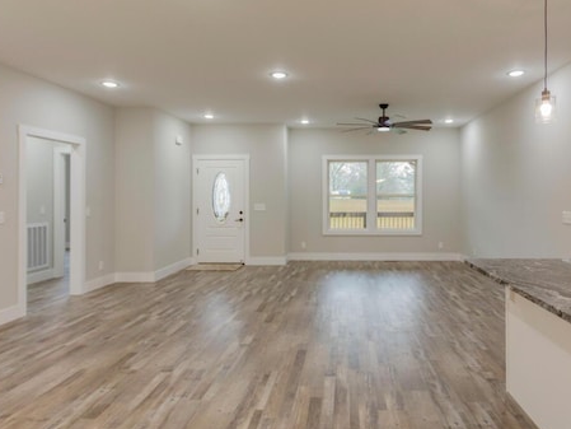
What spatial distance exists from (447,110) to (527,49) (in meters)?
2.79

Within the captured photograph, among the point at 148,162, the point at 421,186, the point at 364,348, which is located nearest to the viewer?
the point at 364,348

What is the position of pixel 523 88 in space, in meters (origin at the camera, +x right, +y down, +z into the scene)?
(3.13, -1.66, 5.00)

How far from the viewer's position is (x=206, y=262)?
8.33m

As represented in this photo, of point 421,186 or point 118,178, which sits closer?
point 118,178

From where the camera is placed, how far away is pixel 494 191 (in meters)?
6.28

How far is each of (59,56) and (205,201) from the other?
4196 millimetres

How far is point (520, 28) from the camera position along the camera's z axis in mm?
3225

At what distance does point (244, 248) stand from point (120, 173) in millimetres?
2659

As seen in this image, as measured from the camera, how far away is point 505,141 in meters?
5.76

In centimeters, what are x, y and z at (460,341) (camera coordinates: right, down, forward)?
(162, 117, 362)

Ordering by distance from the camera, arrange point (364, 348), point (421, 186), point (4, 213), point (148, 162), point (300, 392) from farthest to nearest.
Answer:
point (421, 186)
point (148, 162)
point (4, 213)
point (364, 348)
point (300, 392)

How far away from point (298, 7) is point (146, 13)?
1.19 metres

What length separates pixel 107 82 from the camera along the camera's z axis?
5297 millimetres

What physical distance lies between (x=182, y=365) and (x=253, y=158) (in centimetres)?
528

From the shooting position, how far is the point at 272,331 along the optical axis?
4144 mm

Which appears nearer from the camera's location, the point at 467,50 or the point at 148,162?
the point at 467,50

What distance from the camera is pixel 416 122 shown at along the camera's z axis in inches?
226

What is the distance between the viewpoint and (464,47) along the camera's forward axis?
3.69m

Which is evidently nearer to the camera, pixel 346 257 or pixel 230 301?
pixel 230 301

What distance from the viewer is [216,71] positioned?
4.72 metres

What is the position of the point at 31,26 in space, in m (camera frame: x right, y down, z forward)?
(-2.11, -1.58, 3.62)

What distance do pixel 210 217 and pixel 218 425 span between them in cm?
602
